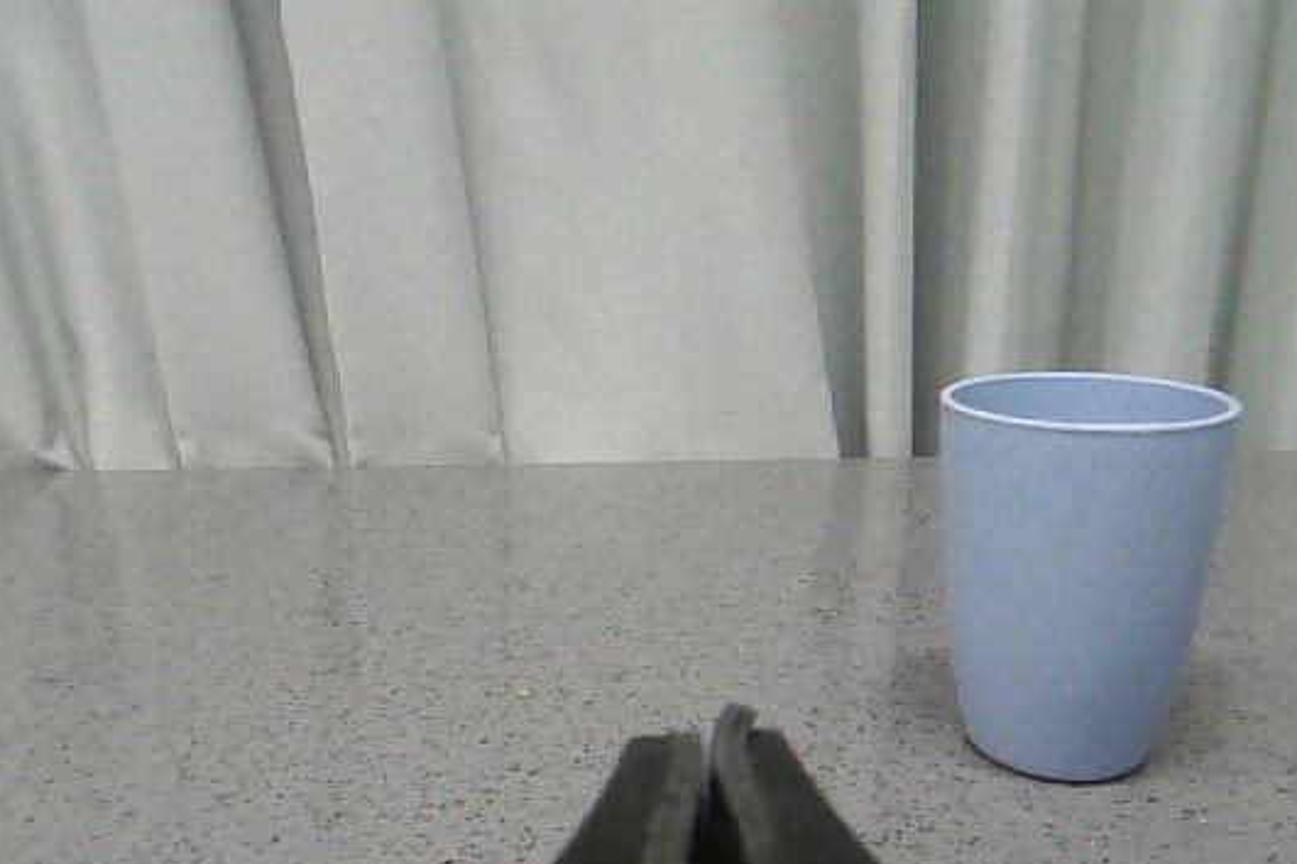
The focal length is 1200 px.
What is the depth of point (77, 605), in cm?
48.2
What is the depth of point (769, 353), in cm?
66.7
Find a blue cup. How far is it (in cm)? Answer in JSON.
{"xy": [1082, 571], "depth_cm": 31.0}
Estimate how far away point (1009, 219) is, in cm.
66.9
